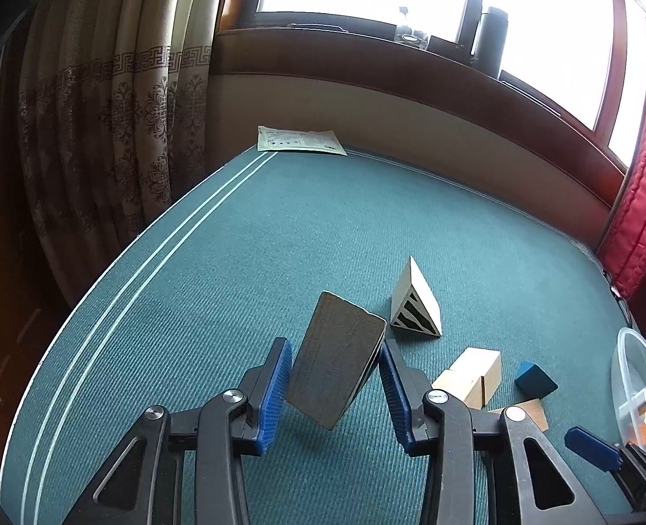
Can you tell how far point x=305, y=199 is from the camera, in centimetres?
29.1
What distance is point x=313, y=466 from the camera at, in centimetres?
10.4
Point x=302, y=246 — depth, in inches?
9.0
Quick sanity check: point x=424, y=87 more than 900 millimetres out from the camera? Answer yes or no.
no
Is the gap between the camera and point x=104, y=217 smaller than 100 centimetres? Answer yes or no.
yes
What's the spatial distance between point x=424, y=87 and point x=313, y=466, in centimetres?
57.1
